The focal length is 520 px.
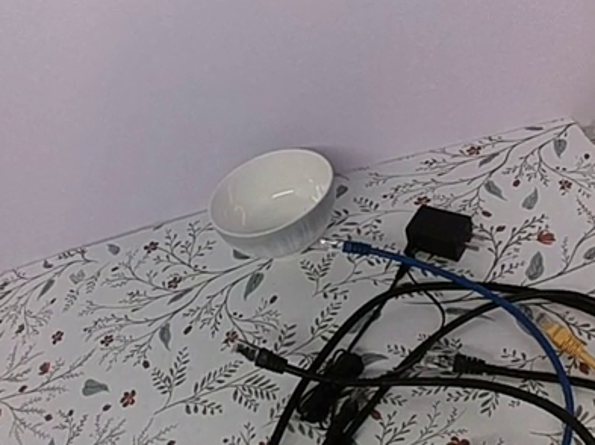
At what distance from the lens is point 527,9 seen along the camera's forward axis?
17.36 inches

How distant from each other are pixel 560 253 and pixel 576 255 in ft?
0.044

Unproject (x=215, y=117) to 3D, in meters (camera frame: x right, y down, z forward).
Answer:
(-0.082, -0.106, 0.509)

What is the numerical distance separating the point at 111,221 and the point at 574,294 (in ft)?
1.634

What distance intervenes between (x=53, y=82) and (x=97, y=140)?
3.11 inches

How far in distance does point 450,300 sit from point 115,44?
37.7 cm

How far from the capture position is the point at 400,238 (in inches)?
18.27

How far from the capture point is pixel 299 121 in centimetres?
51.8

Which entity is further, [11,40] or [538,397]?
[11,40]

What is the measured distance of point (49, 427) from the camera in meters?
0.419

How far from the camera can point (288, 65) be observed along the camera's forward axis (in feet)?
1.563

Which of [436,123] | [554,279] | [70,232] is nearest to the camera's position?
[554,279]

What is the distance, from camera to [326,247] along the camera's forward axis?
1.588ft

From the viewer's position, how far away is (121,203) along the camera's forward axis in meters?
0.573

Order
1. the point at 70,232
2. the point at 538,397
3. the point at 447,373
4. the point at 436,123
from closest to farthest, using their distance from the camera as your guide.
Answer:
the point at 538,397
the point at 447,373
the point at 436,123
the point at 70,232

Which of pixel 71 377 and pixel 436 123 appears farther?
pixel 436 123

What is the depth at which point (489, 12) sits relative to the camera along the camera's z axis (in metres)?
0.444

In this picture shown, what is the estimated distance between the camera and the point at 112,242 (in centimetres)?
59.8

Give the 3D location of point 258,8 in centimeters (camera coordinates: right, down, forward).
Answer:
(-3.7, -19.3, 43.8)

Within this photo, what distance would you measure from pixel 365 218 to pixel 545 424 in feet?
0.858

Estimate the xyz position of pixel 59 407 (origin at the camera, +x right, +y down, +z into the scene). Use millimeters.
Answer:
(-227, 173, 433)

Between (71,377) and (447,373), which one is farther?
(71,377)

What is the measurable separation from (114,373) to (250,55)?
32.2 cm
